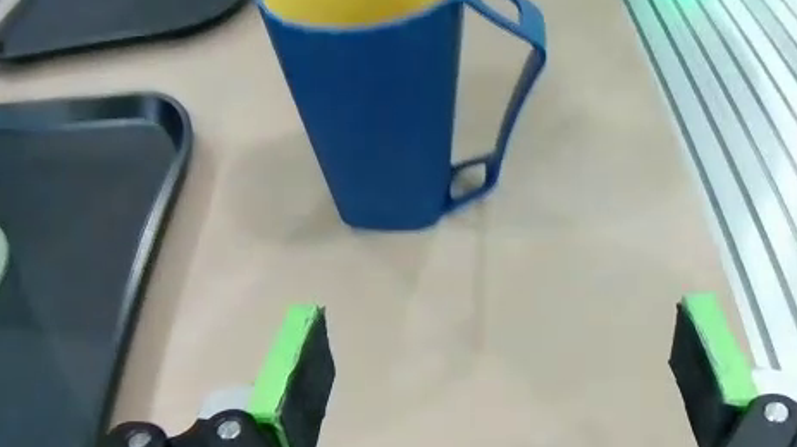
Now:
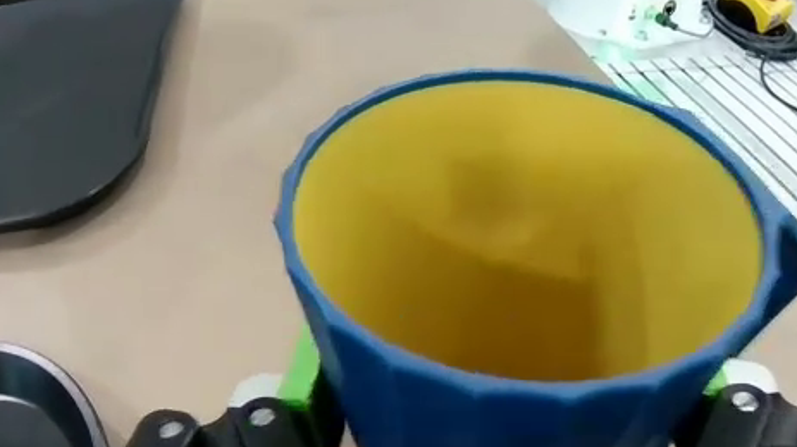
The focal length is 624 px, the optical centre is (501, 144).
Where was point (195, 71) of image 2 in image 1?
out of view
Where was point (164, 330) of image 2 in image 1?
[242, 90]
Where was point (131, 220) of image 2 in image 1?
[237, 34]
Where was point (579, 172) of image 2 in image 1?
out of view
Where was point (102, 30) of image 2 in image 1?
out of view
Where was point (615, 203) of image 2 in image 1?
out of view
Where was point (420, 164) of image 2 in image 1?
out of view
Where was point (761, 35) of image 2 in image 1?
out of view
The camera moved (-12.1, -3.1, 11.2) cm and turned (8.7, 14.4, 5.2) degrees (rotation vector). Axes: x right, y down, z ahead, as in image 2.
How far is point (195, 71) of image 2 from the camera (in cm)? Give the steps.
In image 1: out of view, so can't triangulate
Depth by eye ≈ 35.3 cm
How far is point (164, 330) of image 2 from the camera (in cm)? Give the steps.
In image 1: (242, 90)
Lens distortion: too large to triangulate
Depth by eye ≈ 19.7 cm
